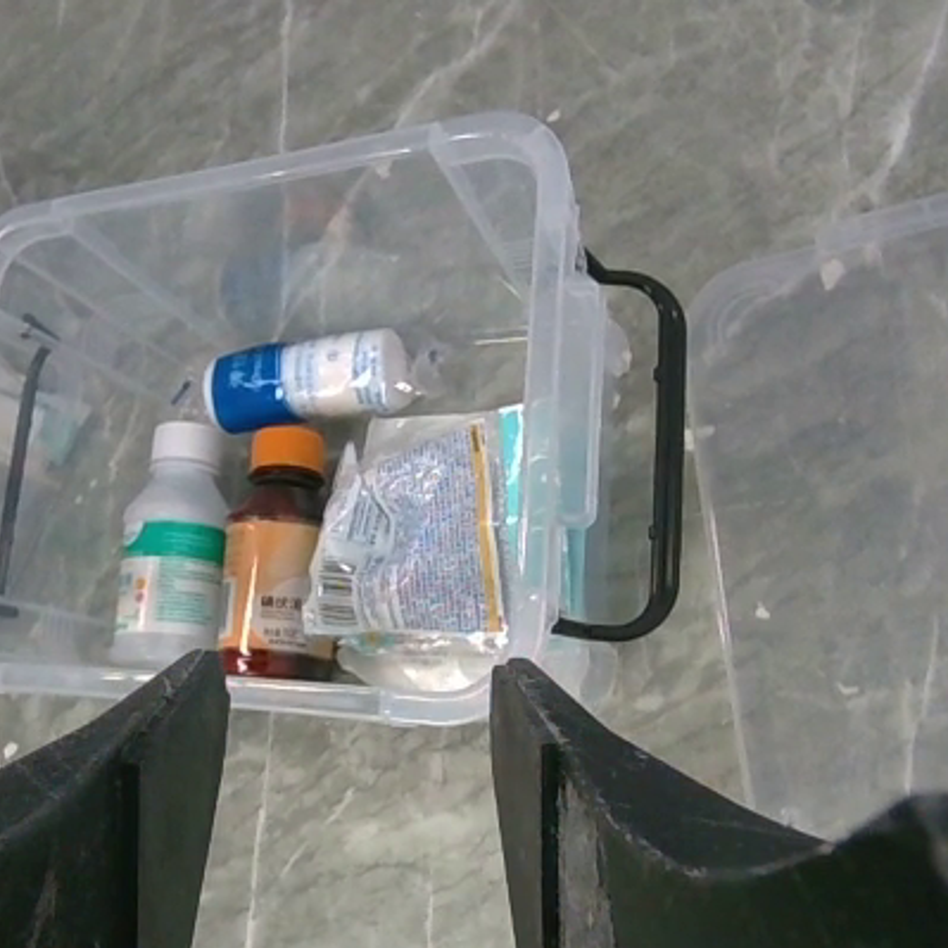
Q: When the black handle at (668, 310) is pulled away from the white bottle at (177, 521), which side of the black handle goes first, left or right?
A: Right.
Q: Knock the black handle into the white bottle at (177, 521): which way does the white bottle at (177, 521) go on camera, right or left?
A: Left.
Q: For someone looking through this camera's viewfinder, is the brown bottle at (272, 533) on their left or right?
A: Left.
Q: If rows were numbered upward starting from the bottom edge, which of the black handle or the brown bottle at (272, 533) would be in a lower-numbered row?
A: The brown bottle.
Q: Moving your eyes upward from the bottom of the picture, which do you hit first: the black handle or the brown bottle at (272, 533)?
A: The brown bottle.
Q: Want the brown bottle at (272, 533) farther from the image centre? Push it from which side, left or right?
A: Right.
